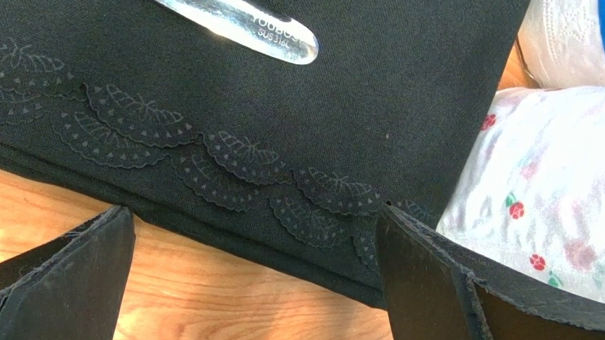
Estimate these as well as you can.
| depth to the printed roll at [590, 187] | 6.1 inches. |
| the spot at pixel [348, 218]-the spot at pixel [199, 97] closer to camera | The spot at pixel [199, 97]. |
| depth margin the spot at pixel [374, 252] over the spot at pixel [51, 164] | 2.1 inches. |
| farther target (the spot at pixel [304, 35], the spot at pixel [113, 182]) | The spot at pixel [304, 35]. |
| estimated 3D distance, the spot at pixel [51, 164] to the printed roll at [590, 187] | 6.5 inches. |
| the spot at pixel [180, 53] depth (from camera) | 5.8 inches. |
| spatial distance the spot at pixel [180, 53] to the spot at pixel [348, 218] | 3.3 inches. |
| the spot at pixel [113, 182] → the spot at pixel [304, 35] length | 3.3 inches. |
